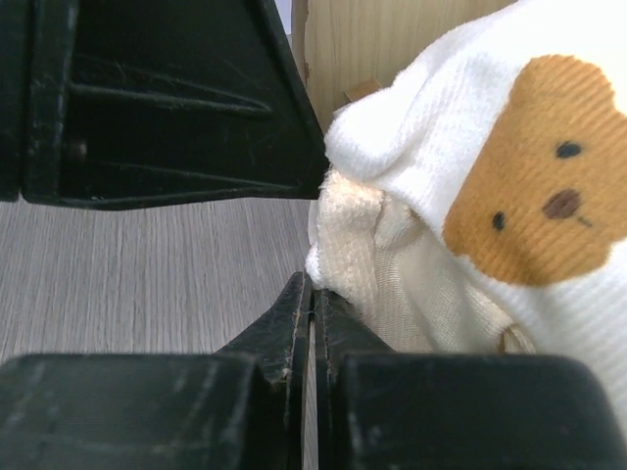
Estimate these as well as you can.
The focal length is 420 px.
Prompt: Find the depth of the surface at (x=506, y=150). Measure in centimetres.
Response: 7.1cm

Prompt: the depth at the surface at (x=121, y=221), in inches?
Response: 11.0in

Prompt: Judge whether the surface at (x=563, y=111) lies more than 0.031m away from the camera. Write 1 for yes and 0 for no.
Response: 1

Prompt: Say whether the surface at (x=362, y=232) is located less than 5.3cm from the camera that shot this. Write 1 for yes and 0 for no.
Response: 0

